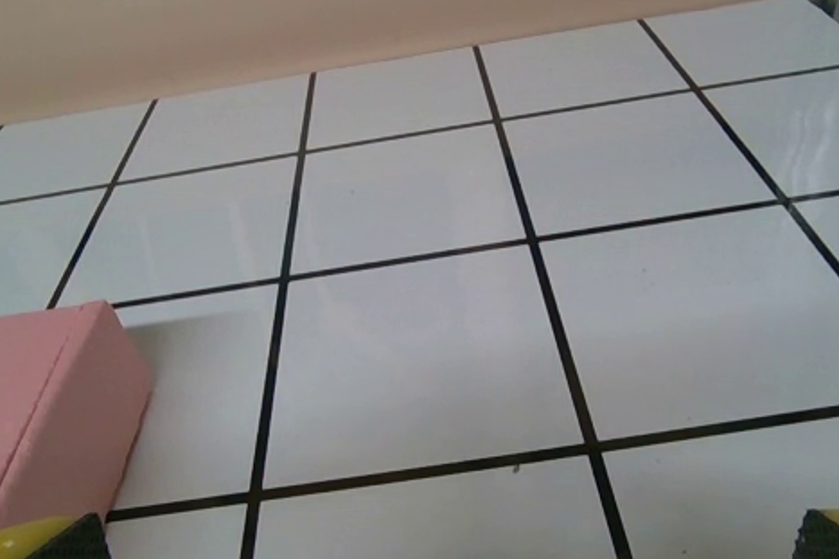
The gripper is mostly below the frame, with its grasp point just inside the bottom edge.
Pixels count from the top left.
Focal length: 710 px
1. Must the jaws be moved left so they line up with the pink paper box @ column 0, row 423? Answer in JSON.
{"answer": true}
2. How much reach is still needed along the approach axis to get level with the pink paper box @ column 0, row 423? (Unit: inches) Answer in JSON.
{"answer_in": 3}
